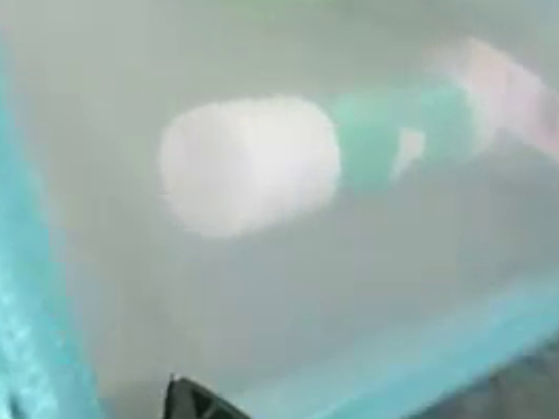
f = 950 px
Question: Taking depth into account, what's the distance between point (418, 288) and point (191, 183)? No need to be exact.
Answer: 6 cm

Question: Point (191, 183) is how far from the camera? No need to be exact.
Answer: 18 cm

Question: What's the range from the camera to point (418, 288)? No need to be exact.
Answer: 22 cm

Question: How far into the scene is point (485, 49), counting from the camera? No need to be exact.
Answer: 24 cm

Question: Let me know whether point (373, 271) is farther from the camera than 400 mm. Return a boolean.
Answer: false

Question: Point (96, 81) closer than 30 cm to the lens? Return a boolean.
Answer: true

